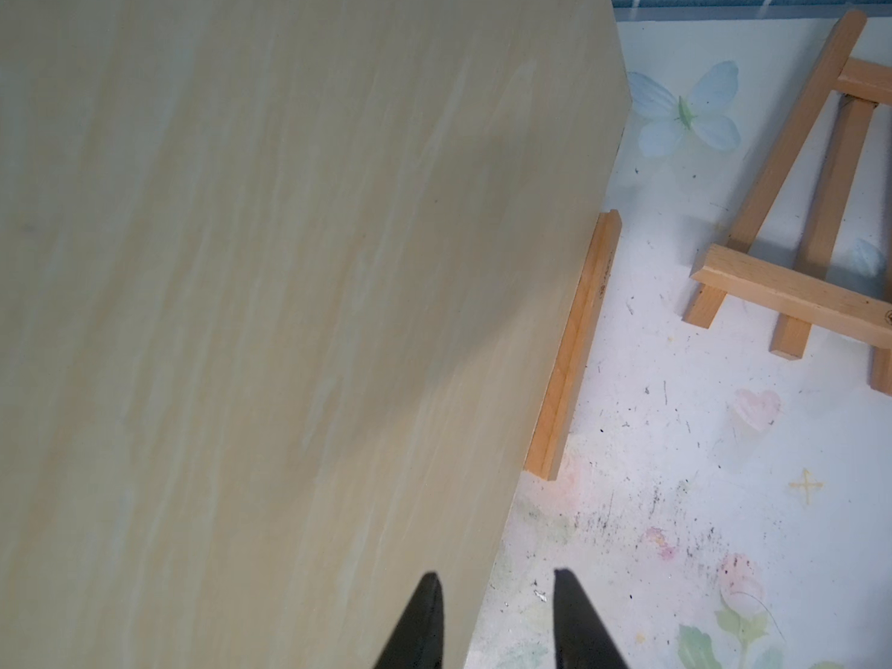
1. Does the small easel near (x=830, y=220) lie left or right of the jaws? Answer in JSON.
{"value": "right"}
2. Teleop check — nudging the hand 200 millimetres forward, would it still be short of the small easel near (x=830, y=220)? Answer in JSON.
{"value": true}
